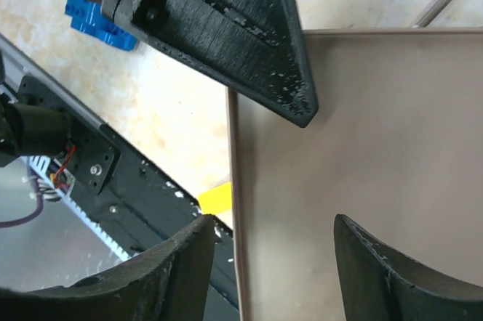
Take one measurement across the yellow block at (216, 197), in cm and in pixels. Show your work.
Physical size ≈ 2.5 cm
Endpoints: (213, 189), (222, 211)
Size in pixels = √((222 - 213)² + (211 - 189)²) = 24 px
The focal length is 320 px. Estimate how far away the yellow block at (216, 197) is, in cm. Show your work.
Depth = focal length × physical size / size in pixels = 320 × 2.5 / 24 = 33.3 cm
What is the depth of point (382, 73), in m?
0.15
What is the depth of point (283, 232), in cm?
17.7
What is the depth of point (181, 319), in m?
0.10
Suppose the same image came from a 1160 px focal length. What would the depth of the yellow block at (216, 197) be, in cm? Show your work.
Depth = focal length × physical size / size in pixels = 1160 × 2.5 / 24 = 120.8 cm
